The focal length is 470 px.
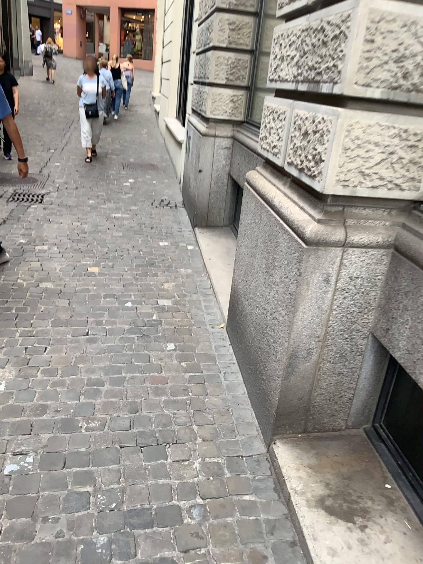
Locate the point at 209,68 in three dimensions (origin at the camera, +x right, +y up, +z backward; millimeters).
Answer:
(-13, 2000, -4520)

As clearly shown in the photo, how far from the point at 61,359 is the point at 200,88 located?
3262 mm

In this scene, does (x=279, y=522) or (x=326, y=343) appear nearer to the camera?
(x=279, y=522)

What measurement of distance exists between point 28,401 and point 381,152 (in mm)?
1782

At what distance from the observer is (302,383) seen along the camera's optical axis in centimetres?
184

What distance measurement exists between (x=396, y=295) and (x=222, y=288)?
193cm

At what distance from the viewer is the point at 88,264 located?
368cm

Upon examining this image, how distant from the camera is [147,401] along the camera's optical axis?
2.21 meters

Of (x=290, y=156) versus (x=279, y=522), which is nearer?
(x=279, y=522)

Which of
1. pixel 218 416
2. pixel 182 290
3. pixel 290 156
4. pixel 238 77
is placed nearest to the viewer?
pixel 290 156

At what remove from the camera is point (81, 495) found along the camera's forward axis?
5.44 ft

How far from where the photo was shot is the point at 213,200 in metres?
4.78

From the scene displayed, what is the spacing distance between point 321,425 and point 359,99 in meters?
1.27

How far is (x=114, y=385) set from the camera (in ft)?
7.51

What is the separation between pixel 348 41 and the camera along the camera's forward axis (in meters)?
1.50

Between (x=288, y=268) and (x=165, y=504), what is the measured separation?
97 cm

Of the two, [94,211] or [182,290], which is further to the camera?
[94,211]

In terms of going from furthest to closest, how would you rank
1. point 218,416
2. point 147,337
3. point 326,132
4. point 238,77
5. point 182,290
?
point 238,77
point 182,290
point 147,337
point 218,416
point 326,132

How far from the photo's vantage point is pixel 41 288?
323 centimetres

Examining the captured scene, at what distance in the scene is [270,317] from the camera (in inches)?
76.2

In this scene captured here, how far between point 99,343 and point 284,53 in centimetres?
175

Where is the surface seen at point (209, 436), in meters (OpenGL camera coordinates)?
(-0.01, -0.69, -2.01)

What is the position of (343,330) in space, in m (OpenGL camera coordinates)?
(0.51, -0.21, -1.79)
